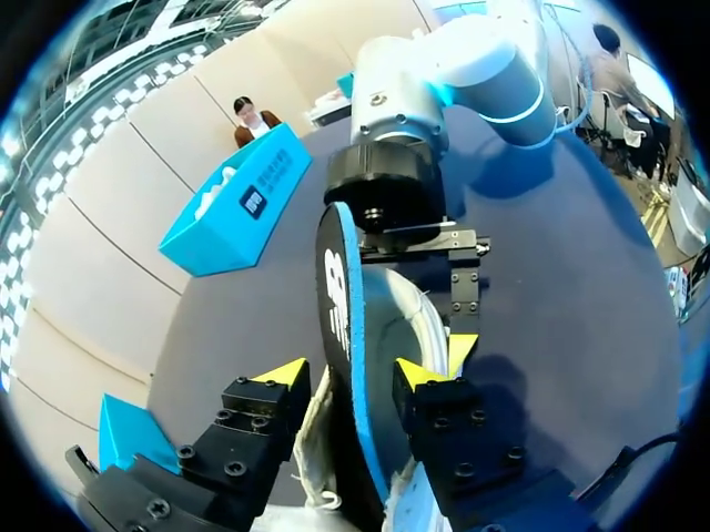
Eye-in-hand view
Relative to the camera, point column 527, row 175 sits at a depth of 0.248 metres.
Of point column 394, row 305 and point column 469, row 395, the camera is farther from point column 394, row 305.
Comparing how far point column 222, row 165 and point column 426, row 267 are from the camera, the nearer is point column 426, row 267.
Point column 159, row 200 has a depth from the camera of 1.354 metres.
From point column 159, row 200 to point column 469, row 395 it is 2.157 metres.
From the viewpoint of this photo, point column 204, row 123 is 1.522 metres away.
